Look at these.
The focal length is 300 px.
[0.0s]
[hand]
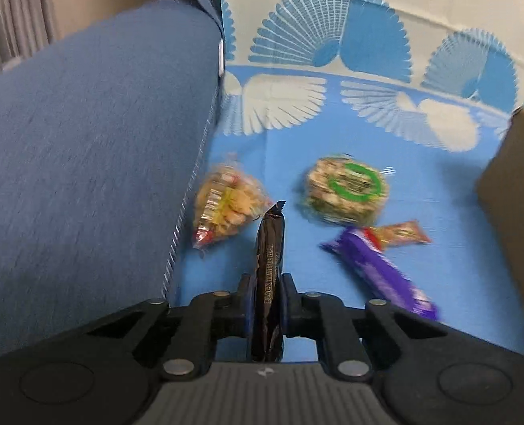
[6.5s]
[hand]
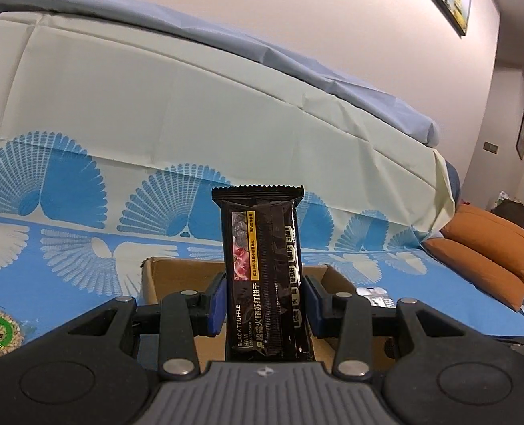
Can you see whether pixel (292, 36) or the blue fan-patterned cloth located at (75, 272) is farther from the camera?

pixel (292, 36)

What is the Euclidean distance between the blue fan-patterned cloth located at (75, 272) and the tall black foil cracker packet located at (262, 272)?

about 41.1 cm

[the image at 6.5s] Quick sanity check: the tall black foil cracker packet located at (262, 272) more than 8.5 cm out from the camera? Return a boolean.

true

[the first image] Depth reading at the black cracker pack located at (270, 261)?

about 14.9 cm

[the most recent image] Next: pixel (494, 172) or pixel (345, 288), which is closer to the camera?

pixel (345, 288)

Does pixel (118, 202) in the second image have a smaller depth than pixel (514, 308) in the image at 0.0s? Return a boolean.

false

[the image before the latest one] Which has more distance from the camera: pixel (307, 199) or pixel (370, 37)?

pixel (370, 37)

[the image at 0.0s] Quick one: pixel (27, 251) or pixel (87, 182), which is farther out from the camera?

pixel (87, 182)

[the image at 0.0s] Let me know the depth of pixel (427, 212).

about 28.3 cm

